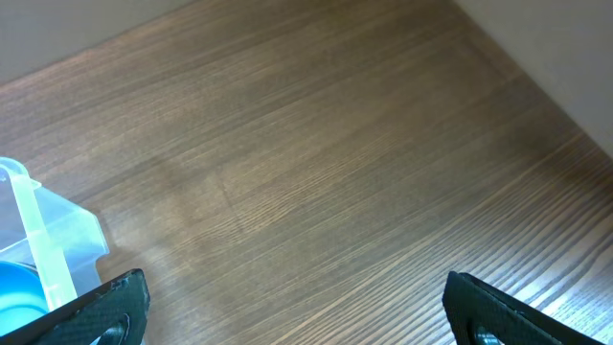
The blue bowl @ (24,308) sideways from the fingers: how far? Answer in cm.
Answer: 28.1 cm to the left
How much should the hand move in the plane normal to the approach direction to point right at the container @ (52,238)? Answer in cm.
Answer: 22.9 cm to the left, then 9.9 cm down
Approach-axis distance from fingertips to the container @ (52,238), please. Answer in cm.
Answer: around 15.5 cm
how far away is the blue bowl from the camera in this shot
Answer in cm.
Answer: around 30.9 cm
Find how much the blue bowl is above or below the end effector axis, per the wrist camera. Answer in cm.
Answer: 18.1 cm down
